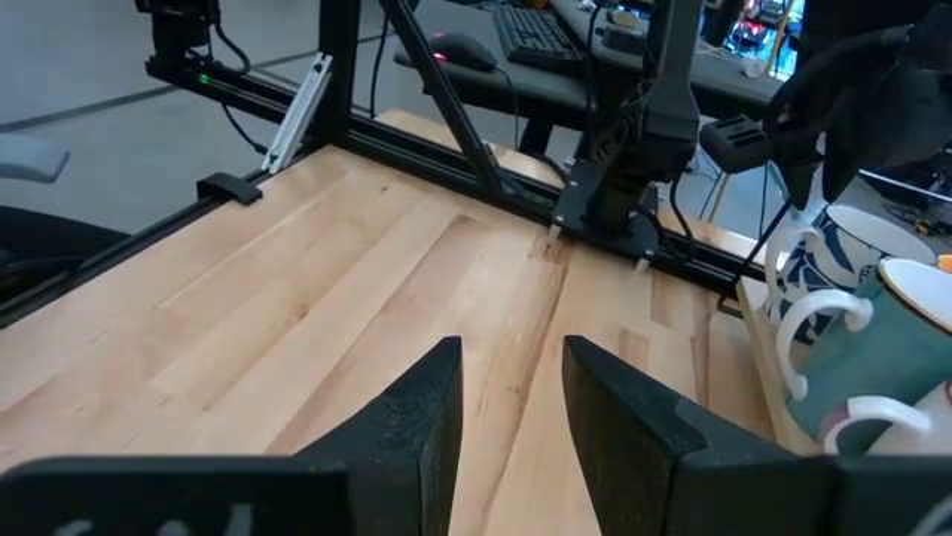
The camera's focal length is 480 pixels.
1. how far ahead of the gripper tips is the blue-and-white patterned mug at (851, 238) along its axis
25.9 cm
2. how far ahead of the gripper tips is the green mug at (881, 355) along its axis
16.8 cm
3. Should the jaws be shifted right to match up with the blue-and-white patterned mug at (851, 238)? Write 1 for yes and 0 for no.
1
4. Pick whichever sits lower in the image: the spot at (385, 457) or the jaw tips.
the spot at (385, 457)
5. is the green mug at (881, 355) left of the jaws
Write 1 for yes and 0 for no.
0
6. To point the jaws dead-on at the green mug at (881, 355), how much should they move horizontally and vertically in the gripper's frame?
right: 24.9 cm, down: 10.1 cm
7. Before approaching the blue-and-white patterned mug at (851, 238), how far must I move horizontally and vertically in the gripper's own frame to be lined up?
right: 28.3 cm, down: 5.2 cm
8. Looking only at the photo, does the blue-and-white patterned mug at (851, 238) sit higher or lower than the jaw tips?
higher
